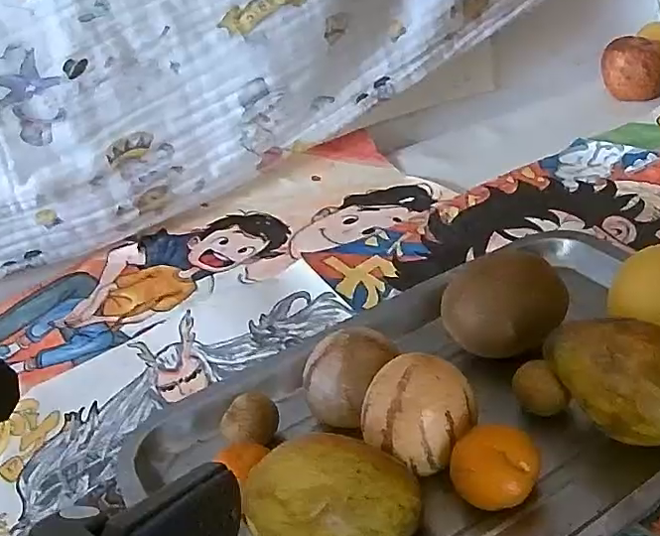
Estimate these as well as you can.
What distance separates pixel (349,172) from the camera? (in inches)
24.5 in
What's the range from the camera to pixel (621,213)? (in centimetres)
48.1 cm
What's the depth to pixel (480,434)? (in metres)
0.299 m
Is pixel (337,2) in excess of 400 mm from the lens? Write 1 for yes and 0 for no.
1
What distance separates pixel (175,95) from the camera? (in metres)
0.534 m
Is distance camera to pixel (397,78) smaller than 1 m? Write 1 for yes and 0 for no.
1
